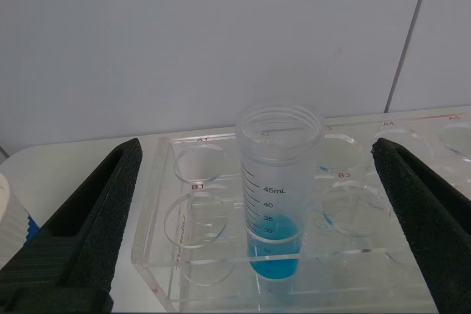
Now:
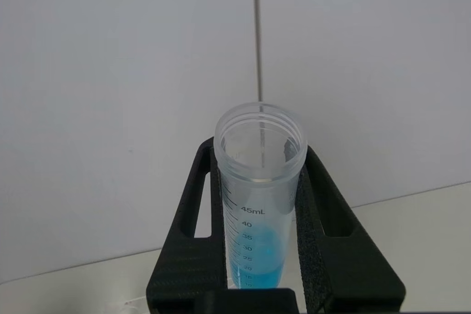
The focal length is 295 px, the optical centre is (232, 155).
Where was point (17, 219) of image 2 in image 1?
[49, 31]
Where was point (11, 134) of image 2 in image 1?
out of view
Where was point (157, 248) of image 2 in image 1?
[227, 126]
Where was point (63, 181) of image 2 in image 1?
out of view
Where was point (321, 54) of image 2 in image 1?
out of view
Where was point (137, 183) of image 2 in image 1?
out of view
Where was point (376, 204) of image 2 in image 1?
out of view
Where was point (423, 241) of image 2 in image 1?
out of view
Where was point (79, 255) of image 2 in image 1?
[125, 120]
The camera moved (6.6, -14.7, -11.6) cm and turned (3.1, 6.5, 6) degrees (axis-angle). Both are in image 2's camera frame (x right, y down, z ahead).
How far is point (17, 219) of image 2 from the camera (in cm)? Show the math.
In image 1: (49, 31)
Lens distortion: small
Without the rotation = (49, 31) rotated by (-3.1, -6.5, -6) degrees = (-9, 63)
Shift in y = 63 - 219 = -156 px
Pixels from centre = 63 - 155 = -92 px
Depth = (focal length * move down - pixels from centre * move ahead) / shift = (295 * (-14.7) - (-92) * (-11.6)) / (-156) = (-4336.5 - 1067.2) / (-156) = -5403.7 / (-156) = 34.6 cm
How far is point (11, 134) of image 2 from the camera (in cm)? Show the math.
In image 1: out of view, so can't triangulate
Depth by eye ~ 26.8 cm
